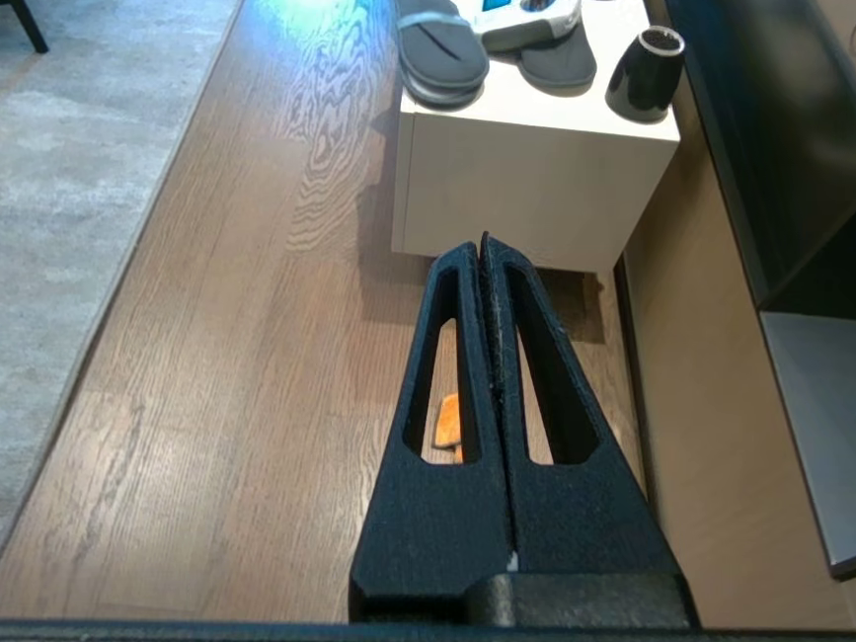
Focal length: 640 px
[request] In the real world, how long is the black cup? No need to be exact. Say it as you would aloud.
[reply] Thirteen centimetres.
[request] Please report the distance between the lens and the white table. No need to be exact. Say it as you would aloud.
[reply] Ninety-four centimetres.
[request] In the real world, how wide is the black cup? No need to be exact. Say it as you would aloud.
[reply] Nine centimetres.
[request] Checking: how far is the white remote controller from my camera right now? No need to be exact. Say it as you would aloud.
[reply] Ninety-two centimetres.
